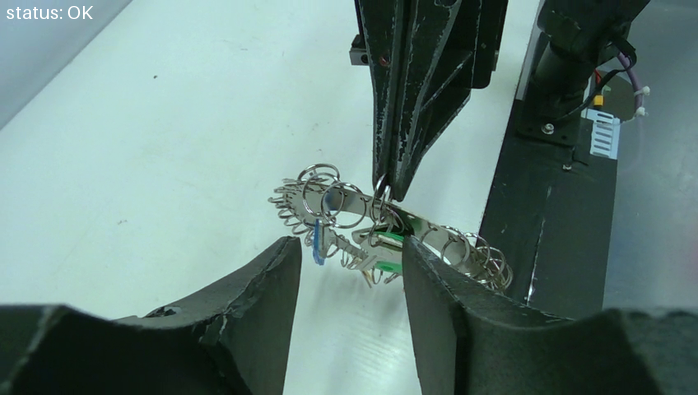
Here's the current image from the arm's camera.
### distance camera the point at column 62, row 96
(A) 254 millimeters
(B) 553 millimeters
B

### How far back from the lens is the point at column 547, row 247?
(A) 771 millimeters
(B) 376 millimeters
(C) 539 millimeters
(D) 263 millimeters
B

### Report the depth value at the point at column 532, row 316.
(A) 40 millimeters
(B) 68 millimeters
B

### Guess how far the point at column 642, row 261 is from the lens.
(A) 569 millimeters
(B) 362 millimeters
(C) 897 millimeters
B

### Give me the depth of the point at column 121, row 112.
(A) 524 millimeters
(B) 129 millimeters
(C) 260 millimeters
A

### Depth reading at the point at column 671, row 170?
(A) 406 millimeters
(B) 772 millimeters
A

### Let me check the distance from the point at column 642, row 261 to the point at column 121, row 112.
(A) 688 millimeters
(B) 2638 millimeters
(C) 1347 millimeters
A

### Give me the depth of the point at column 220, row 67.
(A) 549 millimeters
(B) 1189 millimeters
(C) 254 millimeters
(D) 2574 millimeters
A

